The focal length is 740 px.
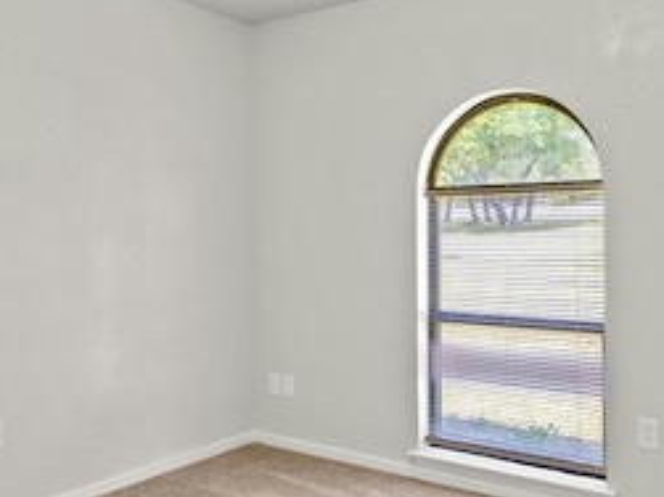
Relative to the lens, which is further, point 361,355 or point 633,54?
point 361,355

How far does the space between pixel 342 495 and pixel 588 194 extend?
5.87 feet

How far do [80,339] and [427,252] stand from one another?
1737mm

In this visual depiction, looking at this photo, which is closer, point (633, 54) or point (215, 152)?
point (633, 54)

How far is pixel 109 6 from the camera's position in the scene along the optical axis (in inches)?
139

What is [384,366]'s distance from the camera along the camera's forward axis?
3844 millimetres

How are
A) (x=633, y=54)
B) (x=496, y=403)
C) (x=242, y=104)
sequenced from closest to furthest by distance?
(x=633, y=54), (x=496, y=403), (x=242, y=104)

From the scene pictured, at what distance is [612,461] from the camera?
3.17 metres

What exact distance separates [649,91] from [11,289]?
2796 mm

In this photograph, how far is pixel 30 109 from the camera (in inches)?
126

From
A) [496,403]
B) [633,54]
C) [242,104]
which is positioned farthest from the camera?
[242,104]

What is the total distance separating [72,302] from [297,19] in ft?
6.46

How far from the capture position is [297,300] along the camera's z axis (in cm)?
416

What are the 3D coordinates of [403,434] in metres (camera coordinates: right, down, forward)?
(0.36, 0.95, 3.78)

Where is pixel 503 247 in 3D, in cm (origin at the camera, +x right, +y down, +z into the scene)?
(84, -1, 360)

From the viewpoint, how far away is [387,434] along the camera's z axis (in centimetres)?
383

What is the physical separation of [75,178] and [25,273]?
19.5 inches

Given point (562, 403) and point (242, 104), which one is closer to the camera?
point (562, 403)

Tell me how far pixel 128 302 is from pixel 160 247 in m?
0.34

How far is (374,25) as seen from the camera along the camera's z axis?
382cm

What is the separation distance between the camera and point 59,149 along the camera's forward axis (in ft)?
10.9

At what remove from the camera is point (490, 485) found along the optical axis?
3.48 meters

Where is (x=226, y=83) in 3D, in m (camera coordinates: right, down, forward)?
(-0.60, -0.94, 4.19)
